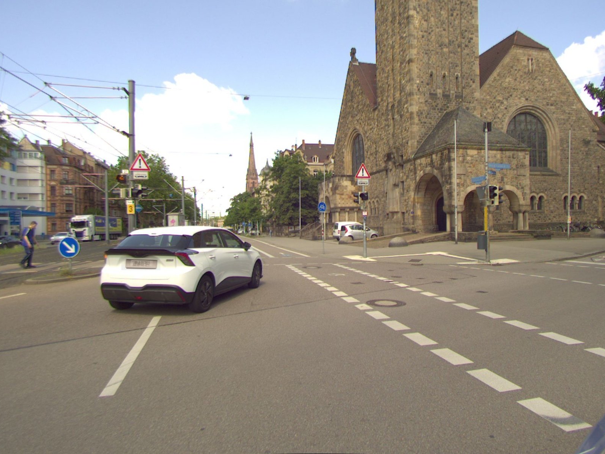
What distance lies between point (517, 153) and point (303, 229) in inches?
1009

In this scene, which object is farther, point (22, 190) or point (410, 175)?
point (22, 190)

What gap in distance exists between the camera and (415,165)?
31.0m

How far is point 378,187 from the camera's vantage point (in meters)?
38.4

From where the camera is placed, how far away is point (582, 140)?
37.7 m

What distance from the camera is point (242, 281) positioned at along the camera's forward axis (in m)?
8.21

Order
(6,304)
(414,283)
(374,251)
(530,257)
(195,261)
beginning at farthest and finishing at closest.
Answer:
1. (374,251)
2. (530,257)
3. (414,283)
4. (6,304)
5. (195,261)

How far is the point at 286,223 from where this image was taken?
60448 mm

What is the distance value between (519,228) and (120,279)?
29318mm

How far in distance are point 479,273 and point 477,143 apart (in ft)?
59.9

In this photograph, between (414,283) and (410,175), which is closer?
(414,283)

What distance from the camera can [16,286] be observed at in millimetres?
9994

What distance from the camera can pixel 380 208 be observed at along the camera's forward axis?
38106 millimetres

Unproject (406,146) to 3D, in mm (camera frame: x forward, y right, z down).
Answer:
(32663, 9191, -6857)

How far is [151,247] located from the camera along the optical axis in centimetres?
646

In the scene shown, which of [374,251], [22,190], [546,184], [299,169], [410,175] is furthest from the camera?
[22,190]

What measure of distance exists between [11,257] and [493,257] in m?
24.9

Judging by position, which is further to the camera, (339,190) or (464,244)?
(339,190)

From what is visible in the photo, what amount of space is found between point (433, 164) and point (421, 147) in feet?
10.3

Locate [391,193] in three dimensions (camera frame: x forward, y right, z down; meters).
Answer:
(34.59, 8.31, -3.04)

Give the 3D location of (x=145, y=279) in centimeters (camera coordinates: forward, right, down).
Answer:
(614, -249, 80)

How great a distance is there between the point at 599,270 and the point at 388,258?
813 cm

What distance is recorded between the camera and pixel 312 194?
56.2 metres
